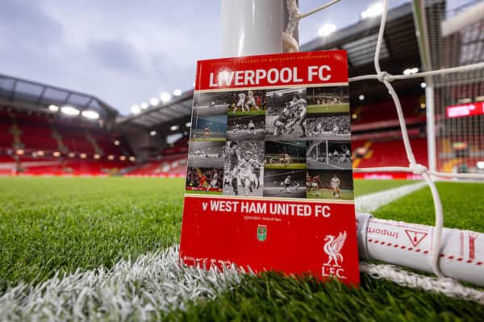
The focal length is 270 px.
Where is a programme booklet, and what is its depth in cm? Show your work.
Location: (272, 167)
Edge pixels: (270, 55), (273, 269)
Apparent size = √((273 − 270)² + (269 − 55)²) = 214 px
True size ≈ 23.0 cm
Distance = focal length × true size ÷ apparent size = 270 × 23.0 ÷ 214 = 29.0 cm
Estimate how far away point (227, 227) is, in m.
0.29
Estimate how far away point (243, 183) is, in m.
0.29
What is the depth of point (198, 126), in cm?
31.2
